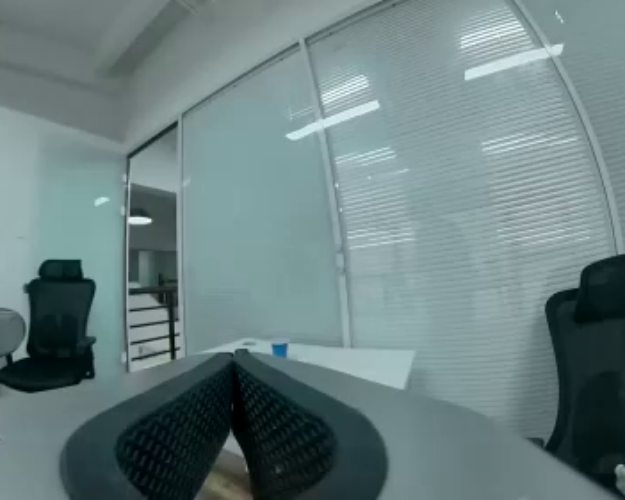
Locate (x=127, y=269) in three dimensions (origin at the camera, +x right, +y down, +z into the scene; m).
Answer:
(-1.546, 0.210, 1.928)

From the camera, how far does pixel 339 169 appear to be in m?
1.127

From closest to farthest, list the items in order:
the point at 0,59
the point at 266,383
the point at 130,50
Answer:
1. the point at 266,383
2. the point at 0,59
3. the point at 130,50

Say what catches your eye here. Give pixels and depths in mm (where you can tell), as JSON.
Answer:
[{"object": "small blue cup", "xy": [280, 346], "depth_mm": 901}, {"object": "white table", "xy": [349, 369]}]

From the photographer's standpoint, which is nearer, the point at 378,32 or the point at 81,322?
the point at 378,32

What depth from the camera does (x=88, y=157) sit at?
1.620 m

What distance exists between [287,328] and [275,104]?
1.120 metres

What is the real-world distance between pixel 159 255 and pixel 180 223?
1.128 meters

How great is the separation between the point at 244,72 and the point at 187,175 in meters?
0.748

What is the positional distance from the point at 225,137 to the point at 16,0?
2.269m

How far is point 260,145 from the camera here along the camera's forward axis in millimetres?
1308

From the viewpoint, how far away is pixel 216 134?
4.753ft

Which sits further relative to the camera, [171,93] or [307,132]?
[171,93]

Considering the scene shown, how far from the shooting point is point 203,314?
4.739 feet

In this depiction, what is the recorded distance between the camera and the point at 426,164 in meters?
0.984

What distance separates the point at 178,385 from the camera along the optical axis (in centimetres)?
8.0

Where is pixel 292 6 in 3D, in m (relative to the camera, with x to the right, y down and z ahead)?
(-0.021, -1.405, 1.213)

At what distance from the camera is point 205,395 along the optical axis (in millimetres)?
88
